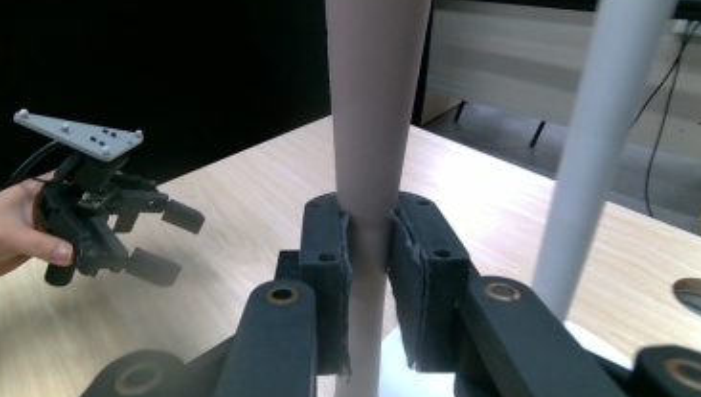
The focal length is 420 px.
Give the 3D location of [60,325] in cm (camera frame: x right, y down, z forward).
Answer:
(-27.8, 12.1, 38.0)

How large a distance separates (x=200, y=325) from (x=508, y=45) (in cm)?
159.9

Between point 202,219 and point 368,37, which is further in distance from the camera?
point 202,219

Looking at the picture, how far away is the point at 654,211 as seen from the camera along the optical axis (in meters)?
1.527

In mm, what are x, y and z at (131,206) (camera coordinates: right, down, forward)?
(-213, 7, 391)

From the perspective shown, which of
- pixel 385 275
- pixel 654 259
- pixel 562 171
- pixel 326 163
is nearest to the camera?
pixel 385 275

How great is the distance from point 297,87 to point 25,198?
1.267 m

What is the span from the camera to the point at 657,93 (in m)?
1.320

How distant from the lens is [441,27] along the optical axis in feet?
5.807

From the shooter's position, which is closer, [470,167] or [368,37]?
[368,37]

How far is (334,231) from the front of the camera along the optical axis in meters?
0.087

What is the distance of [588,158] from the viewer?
153 mm

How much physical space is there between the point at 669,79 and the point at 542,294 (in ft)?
4.755

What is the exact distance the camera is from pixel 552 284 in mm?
189

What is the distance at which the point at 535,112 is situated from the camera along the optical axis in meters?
1.649

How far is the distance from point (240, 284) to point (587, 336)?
0.307m

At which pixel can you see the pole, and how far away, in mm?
(598, 125), 145 mm

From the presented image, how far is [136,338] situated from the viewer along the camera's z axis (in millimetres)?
363
